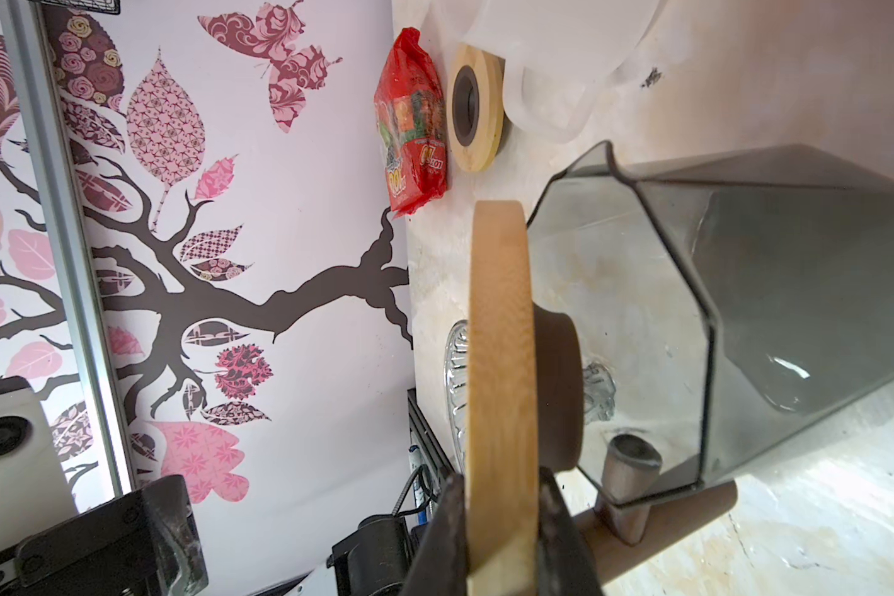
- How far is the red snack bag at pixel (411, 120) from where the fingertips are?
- The red snack bag at pixel (411, 120) is 16.8 inches away.
